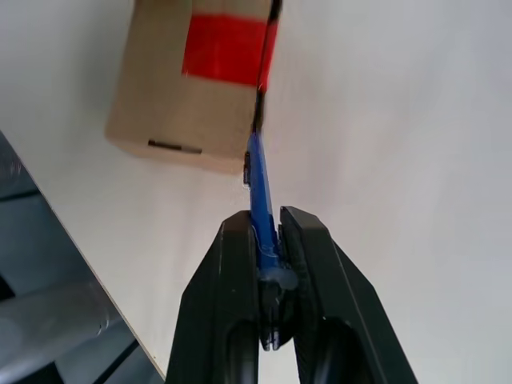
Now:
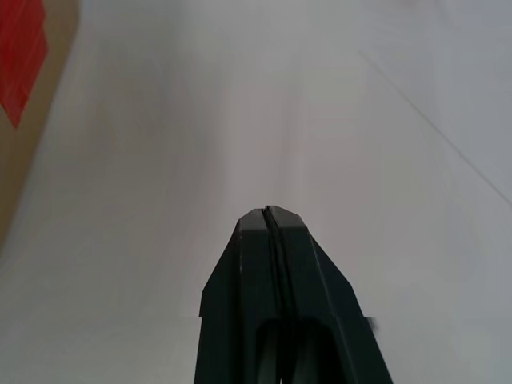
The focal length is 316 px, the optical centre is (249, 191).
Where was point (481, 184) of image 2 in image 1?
out of view
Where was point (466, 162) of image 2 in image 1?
out of view
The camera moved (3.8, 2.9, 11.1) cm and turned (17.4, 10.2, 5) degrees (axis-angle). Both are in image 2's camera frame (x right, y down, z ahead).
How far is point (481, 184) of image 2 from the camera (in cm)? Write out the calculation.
Same point in image 1: out of view, so can't triangulate
Depth ~ 21.8 cm
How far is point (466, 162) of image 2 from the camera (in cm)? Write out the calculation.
Same point in image 1: out of view, so can't triangulate
Depth ~ 22.3 cm
